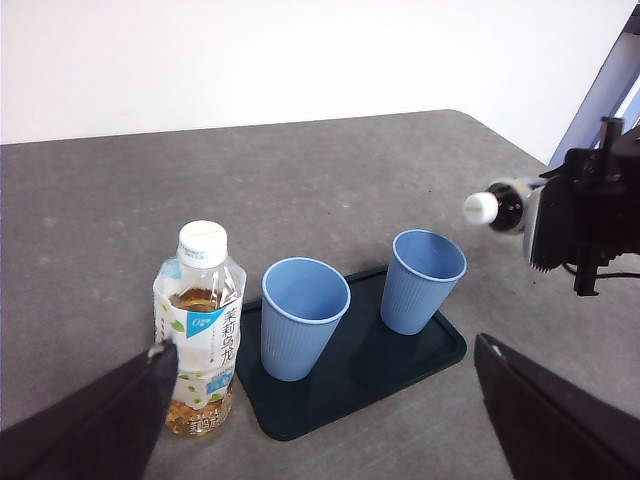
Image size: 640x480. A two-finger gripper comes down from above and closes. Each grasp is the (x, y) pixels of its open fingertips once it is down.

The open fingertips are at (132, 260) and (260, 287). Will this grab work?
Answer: Yes

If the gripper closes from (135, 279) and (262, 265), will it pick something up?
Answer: Yes

